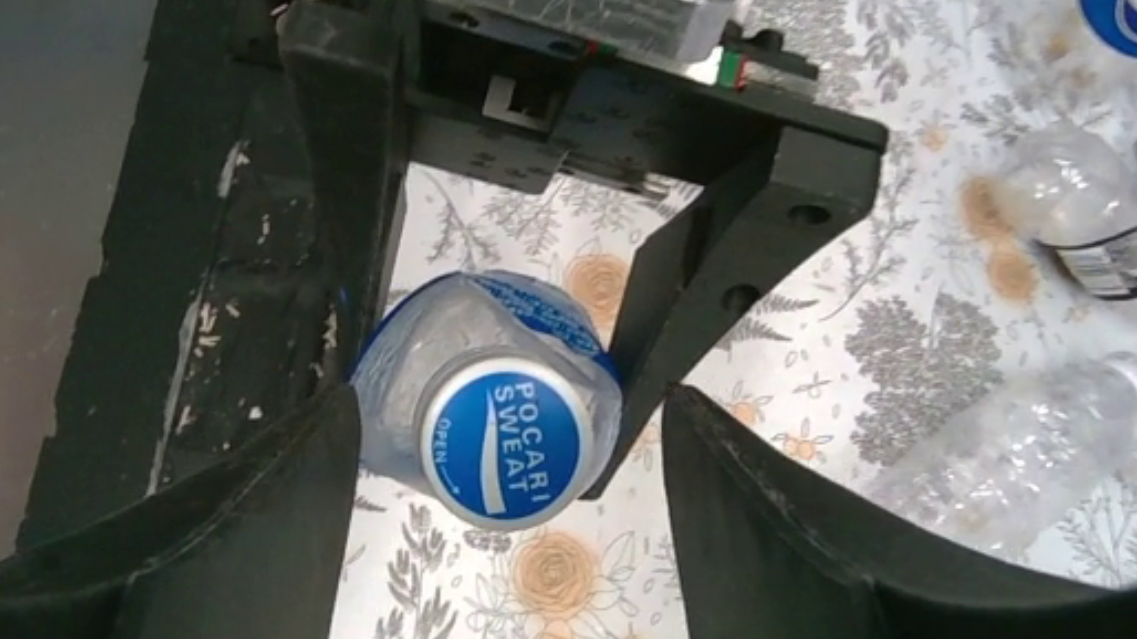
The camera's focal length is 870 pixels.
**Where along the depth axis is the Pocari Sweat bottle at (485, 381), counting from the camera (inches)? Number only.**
5.7

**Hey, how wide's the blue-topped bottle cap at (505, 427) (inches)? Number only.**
1.1

